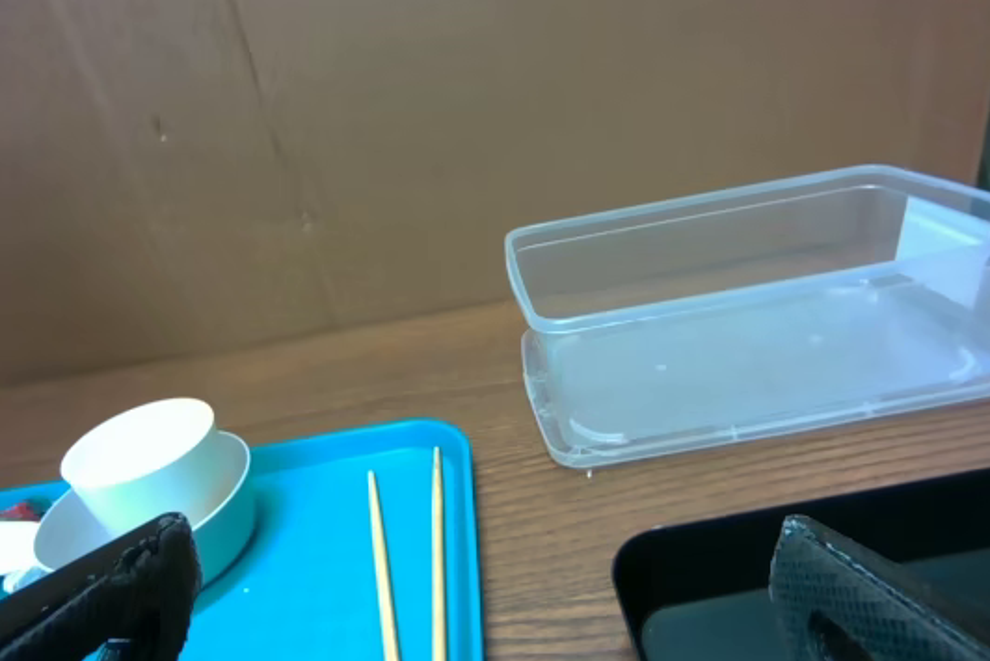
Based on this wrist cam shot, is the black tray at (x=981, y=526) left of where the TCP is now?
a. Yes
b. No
b
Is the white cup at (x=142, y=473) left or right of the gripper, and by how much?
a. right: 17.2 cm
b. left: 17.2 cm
b
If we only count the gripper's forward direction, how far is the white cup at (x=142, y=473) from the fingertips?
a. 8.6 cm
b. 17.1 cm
b
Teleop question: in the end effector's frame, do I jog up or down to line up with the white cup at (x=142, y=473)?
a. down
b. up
a
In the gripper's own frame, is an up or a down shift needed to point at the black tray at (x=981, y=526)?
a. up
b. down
b
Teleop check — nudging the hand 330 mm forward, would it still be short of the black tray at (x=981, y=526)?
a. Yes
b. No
b
